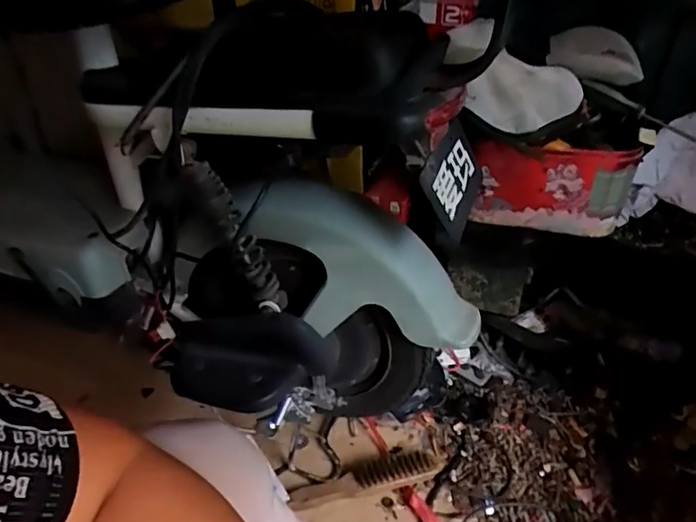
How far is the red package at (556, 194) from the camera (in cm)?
71.9
